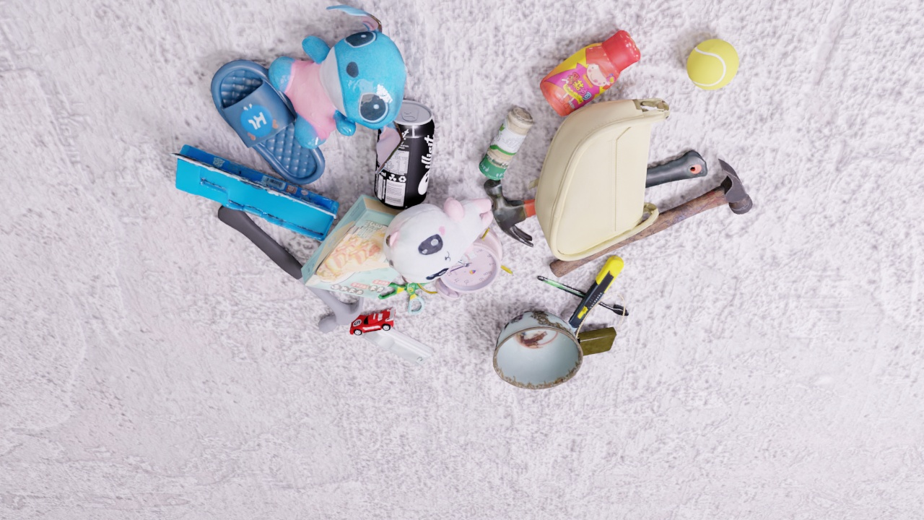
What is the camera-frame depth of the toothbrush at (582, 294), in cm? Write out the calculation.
Edges: (540, 275), (628, 314)
Actual span parallel to the image plane: about 17.3 cm
Span in the image = sqrt((628 - 540)^2 + (314 - 275)^2) = 96 px
Focal length: about 660 px
Depth = focal length * actual span / span in the image = 660 * 17.3 / 96 = 118.9 cm
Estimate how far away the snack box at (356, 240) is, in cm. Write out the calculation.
Edges: (365, 194), (365, 298)
Actual span parallel to the image plane: about 16.9 cm
Span in the image = 298 - 194 = 104 px
Depth = focal length * actual span / span in the image = 660 * 16.9 / 104 = 107.2 cm
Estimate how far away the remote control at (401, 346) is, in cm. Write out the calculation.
Edges: (373, 331), (426, 360)
Actual span parallel to the image plane: about 11.6 cm
Span in the image = sqrt((426 - 373)^2 + (360 - 331)^2) = 60 px
Depth = focal length * actual span / span in the image = 660 * 11.6 / 60 = 127.6 cm
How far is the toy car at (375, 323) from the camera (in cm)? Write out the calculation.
Edges: (350, 328), (393, 318)
Actual span parallel to the image plane: about 8.2 cm
Span in the image = sqrt((393 - 350)^2 + (328 - 318)^2) = 44 px
Depth = focal length * actual span / span in the image = 660 * 8.2 / 44 = 123.0 cm
